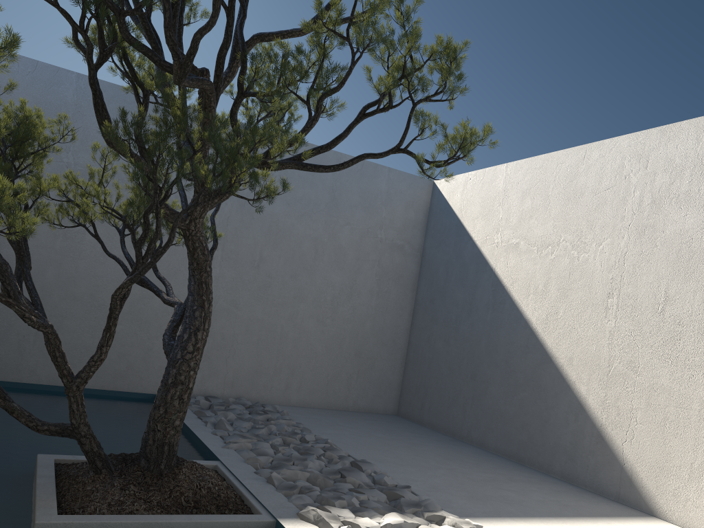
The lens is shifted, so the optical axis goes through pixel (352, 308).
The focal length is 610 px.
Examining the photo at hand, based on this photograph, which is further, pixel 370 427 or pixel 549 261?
pixel 370 427

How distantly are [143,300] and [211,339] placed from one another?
2.45 feet

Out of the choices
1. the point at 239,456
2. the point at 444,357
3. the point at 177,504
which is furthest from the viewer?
the point at 444,357

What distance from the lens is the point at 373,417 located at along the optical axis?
652 cm

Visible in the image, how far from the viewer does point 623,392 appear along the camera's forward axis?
14.5ft

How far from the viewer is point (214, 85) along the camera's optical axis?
252 centimetres

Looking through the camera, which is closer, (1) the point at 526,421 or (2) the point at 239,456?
(2) the point at 239,456

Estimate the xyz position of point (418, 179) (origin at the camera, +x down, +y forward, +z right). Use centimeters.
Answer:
(-148, 699, 76)

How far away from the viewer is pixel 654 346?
4.27m

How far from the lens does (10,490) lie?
2.78 meters

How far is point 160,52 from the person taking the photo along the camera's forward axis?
9.43 ft

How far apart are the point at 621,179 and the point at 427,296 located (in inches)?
102

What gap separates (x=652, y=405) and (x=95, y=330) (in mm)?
4615

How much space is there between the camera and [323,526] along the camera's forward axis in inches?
111

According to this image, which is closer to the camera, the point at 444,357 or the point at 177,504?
the point at 177,504

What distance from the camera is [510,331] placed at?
5.56m

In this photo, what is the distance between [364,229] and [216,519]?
4.43 m

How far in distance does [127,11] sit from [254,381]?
14.7ft

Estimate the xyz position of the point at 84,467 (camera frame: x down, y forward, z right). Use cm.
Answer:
(78, 300, -132)

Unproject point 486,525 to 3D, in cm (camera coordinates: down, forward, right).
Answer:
(116, 325, 72)

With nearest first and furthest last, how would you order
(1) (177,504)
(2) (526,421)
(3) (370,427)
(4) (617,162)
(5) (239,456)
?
(1) (177,504), (5) (239,456), (4) (617,162), (2) (526,421), (3) (370,427)

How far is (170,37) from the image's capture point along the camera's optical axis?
2.08m

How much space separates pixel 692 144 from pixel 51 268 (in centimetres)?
518
